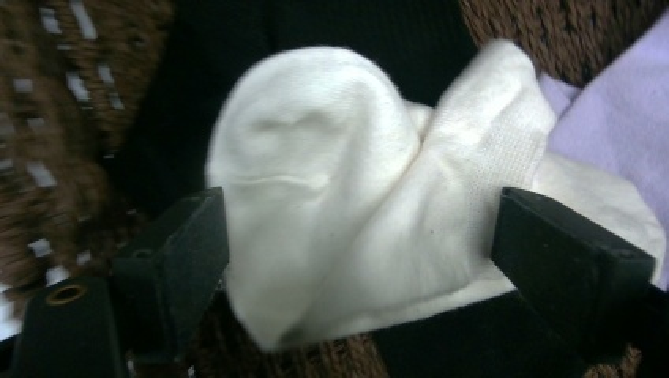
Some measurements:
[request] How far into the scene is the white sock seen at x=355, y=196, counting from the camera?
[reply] 3.8 inches
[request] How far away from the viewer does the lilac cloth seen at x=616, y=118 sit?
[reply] 5.2 inches
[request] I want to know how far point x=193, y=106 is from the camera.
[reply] 4.7 inches
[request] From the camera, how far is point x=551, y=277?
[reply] 2.9 inches
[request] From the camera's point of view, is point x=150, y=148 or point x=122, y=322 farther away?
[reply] point x=150, y=148
